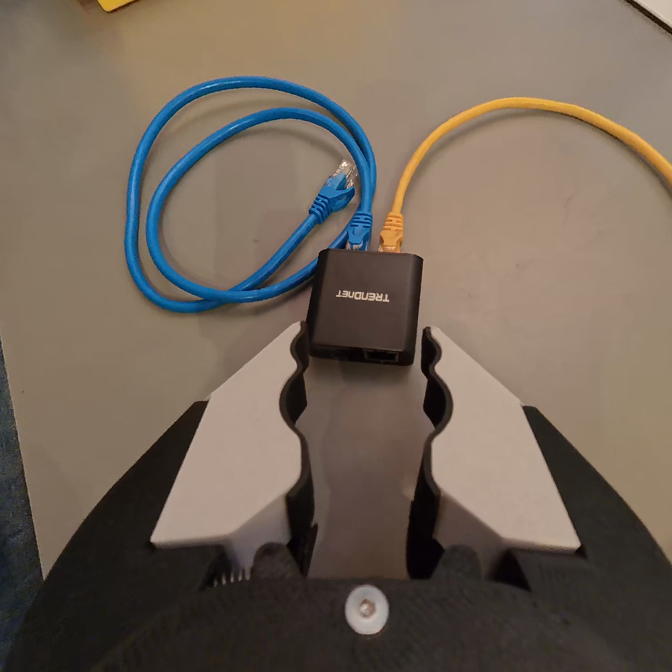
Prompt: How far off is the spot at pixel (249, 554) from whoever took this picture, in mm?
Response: About 64 millimeters

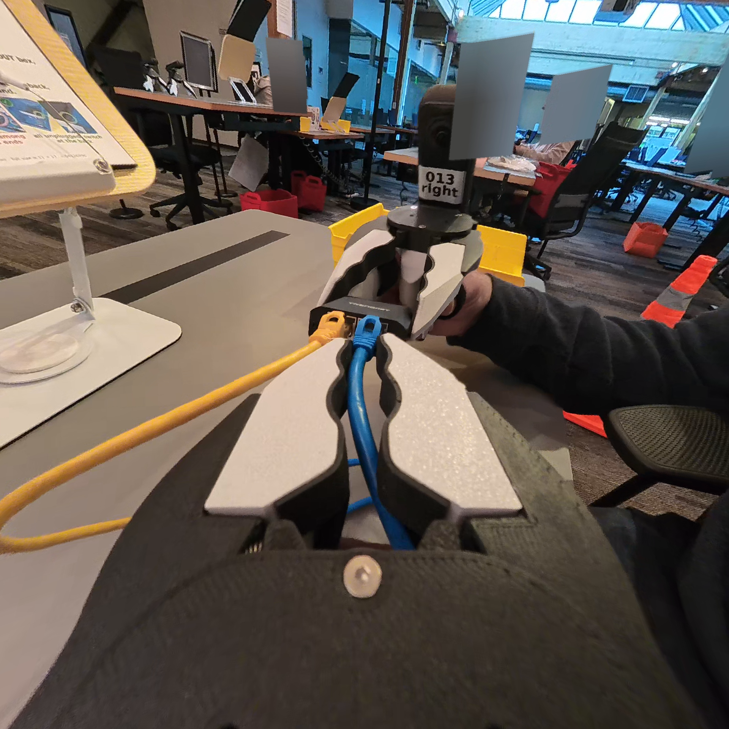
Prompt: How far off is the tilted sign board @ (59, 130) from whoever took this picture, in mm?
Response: About 269 millimeters

